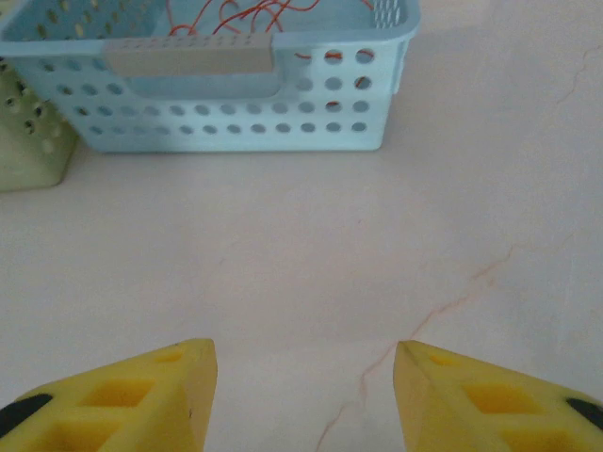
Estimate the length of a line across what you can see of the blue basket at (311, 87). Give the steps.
Real size ≈ 19.2 cm
Edges: (23, 76), (400, 76)
Size in pixels = 400 - 23 = 377 px
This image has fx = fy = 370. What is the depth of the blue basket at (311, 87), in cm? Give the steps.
Depth = focal length · real size / size in pixels = 370 · 19.2 / 377 = 18.8 cm
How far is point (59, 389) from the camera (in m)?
0.07
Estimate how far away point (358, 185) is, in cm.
21.6
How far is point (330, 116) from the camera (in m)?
0.20
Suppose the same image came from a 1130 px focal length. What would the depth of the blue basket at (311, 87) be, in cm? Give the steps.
Depth = focal length · real size / size in pixels = 1130 · 19.2 / 377 = 57.5 cm
